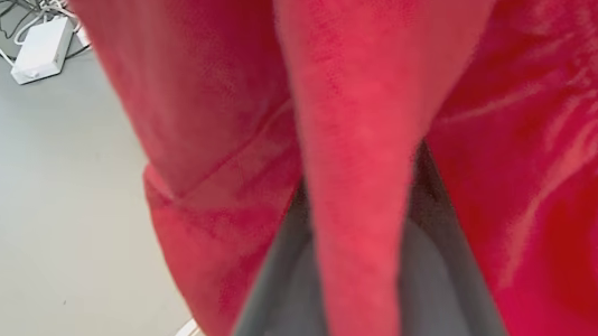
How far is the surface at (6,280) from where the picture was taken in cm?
83.3

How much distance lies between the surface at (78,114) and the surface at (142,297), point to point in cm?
47.0

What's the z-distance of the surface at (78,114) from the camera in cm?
107.7

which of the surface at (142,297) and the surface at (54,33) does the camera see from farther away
surface at (54,33)

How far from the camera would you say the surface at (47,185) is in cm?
95.4

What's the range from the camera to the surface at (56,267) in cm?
82.8

